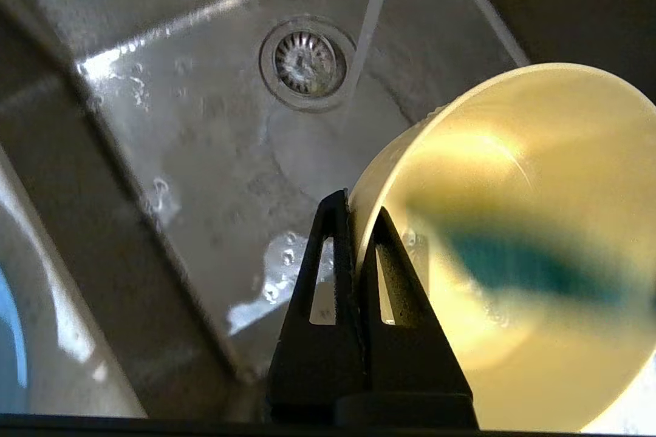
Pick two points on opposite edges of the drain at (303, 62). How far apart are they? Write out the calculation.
True size ≈ 9.8 cm
Endpoints: (260, 52), (345, 73)
Size in the image = sqrt((345 - 260)^2 + (73 - 52)^2) = 88 px
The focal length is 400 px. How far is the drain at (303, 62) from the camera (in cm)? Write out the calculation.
Depth = focal length * true size / size in the image = 400 * 9.8 / 88 = 44.5 cm
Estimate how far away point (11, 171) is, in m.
0.193
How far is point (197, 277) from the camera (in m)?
0.394
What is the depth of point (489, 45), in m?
0.472
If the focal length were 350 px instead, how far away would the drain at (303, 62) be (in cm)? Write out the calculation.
Depth = focal length * true size / size in the image = 350 * 9.8 / 88 = 39.0 cm
